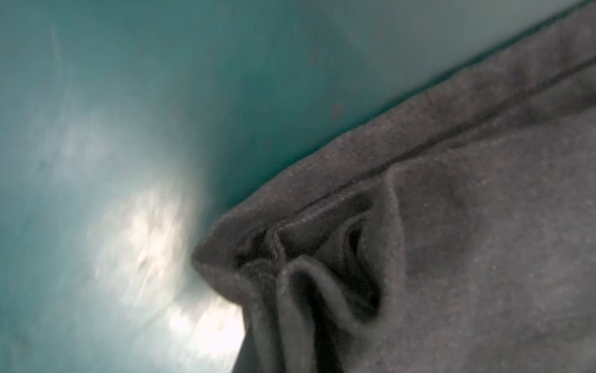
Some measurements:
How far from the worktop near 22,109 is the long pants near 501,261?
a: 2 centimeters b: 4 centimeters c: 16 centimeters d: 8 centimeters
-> c
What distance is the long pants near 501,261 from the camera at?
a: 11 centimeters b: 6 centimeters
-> a
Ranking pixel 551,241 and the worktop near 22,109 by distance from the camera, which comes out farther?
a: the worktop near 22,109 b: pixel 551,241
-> b
